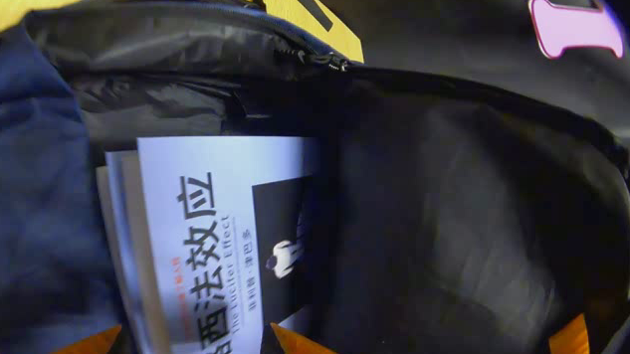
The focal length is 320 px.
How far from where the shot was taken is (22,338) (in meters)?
0.087

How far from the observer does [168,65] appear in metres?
0.146

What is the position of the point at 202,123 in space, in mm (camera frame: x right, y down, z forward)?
(-72, -41, 197)

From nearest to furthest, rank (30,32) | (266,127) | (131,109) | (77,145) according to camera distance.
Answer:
(30,32)
(77,145)
(131,109)
(266,127)

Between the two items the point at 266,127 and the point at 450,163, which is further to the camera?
the point at 266,127

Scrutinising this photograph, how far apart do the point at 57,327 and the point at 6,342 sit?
33mm

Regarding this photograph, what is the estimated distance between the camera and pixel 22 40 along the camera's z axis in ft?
0.275

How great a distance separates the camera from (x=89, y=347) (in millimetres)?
81

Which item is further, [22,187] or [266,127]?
[266,127]

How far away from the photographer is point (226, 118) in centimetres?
21.0

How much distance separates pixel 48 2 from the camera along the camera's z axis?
0.409ft

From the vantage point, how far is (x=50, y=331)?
101mm

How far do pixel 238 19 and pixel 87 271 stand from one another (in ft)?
0.591

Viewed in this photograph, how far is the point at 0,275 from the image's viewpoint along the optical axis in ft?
0.272

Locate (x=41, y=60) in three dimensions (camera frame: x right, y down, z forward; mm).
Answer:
(-115, -67, 93)

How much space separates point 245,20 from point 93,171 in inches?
5.01

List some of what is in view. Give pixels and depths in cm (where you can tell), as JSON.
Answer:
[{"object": "schoolbag", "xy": [12, 221], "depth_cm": 9.3}, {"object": "book", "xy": [216, 270]}]
